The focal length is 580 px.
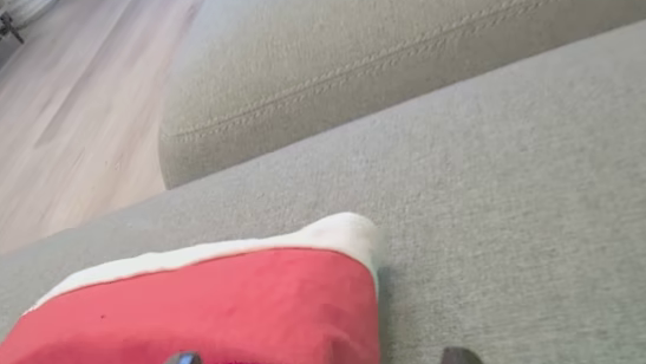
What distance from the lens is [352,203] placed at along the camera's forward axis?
0.248 meters

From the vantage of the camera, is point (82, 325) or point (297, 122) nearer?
point (82, 325)

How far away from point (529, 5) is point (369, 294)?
30.7 centimetres

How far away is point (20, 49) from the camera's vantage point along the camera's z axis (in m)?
2.860

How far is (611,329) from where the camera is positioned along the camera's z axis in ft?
0.499

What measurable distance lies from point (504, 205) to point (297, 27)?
0.326m

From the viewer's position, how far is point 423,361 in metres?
0.168

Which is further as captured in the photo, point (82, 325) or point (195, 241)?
point (195, 241)

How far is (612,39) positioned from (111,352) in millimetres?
247

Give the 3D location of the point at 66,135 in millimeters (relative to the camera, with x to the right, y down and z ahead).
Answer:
(-737, -130, 1729)

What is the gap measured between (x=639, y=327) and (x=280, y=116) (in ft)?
1.168

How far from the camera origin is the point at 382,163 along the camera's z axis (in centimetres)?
26.7

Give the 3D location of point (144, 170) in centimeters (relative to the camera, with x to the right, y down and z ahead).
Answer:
(-40.2, -2.3, 134.4)

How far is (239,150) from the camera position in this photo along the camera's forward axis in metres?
0.489

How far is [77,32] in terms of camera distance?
2560mm

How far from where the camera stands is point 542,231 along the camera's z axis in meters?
0.190

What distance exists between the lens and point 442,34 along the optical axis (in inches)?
17.01

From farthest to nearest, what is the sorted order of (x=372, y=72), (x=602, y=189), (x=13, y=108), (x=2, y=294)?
(x=13, y=108) > (x=372, y=72) > (x=2, y=294) > (x=602, y=189)

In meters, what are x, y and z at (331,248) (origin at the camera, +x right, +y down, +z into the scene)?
(0.002, 0.020, 0.179)

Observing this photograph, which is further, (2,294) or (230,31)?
(230,31)

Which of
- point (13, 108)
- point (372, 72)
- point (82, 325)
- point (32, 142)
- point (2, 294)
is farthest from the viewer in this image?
point (13, 108)

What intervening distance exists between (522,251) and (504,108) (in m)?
0.093

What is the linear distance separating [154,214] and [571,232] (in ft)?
0.746
